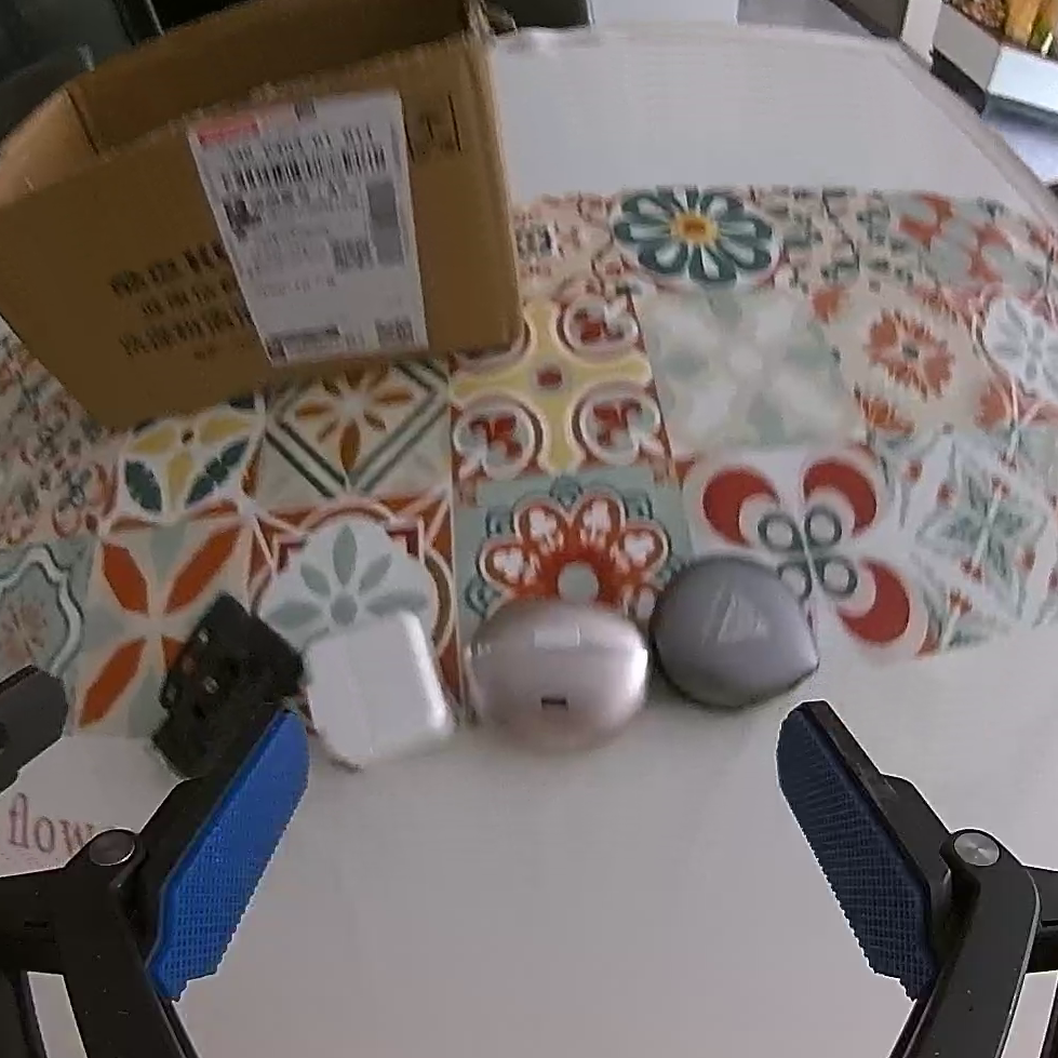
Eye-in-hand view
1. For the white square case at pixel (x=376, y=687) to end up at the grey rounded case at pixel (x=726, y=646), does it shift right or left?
right
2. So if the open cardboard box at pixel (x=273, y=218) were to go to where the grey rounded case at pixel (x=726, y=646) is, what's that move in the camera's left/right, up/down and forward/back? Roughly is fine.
right 160mm, down 154mm, back 6mm
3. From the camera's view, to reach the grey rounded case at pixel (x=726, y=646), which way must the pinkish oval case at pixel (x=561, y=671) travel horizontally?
right
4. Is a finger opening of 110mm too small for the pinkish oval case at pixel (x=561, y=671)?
no
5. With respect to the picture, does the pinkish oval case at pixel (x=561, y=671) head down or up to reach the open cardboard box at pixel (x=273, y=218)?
up
